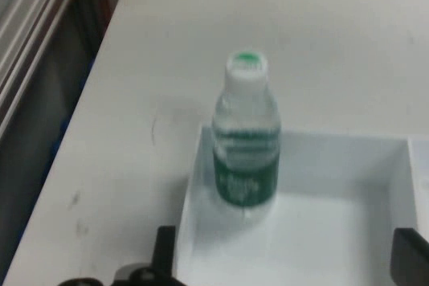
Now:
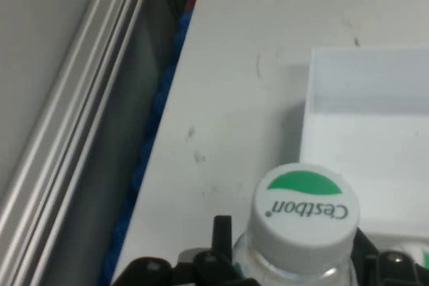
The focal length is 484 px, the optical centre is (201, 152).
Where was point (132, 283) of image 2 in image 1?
on the gripper
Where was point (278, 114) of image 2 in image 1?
[169, 188]
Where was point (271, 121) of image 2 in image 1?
[162, 196]
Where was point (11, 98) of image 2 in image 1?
out of view
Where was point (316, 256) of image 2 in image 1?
out of view
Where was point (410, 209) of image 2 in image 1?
out of view
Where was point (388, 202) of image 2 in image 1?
out of view
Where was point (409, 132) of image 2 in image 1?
[295, 216]
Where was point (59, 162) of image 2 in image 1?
out of view
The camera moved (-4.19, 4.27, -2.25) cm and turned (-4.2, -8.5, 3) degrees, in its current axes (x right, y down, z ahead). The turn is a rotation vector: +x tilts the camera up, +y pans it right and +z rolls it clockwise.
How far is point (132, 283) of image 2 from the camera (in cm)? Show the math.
Same point in image 1: it moves with the camera, so can't triangulate
Depth ≈ 12.4 cm
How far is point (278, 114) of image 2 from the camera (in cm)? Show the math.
Same point in image 1: (169, 188)
Lens distortion: small
Without the rotation = (169, 188) rotated by (4.2, 8.5, -3) degrees = (242, 152)
Disparity in y = 152 - 114 = 38 px
Pixels from centre = 152 - 152 = 0 px
Depth = (focal length * move down - pixels from centre * move ahead) / disparity = (484 * 4.27 - 0 * (-2.25)) / 38 = (2066.68 - 0) / 38 = 2066.68 / 38 = 54.4 cm
